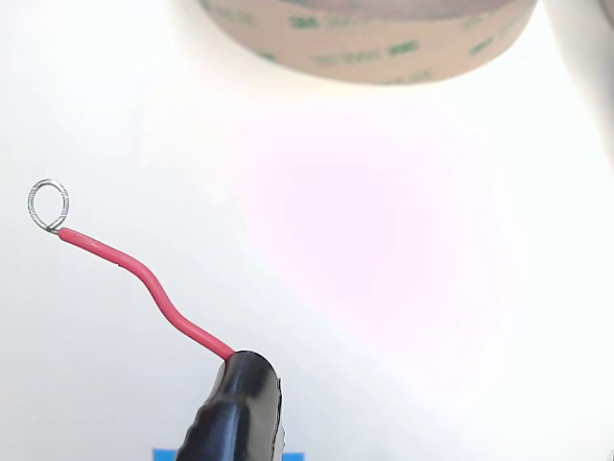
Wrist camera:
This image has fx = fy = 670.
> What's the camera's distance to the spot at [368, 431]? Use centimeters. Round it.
26 centimeters
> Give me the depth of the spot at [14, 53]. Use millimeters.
315 millimeters
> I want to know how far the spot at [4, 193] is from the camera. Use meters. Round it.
0.29 meters
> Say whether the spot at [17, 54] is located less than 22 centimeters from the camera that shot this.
no
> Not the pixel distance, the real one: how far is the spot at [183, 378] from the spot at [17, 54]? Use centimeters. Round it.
20 centimeters
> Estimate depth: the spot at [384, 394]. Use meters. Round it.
0.27 meters
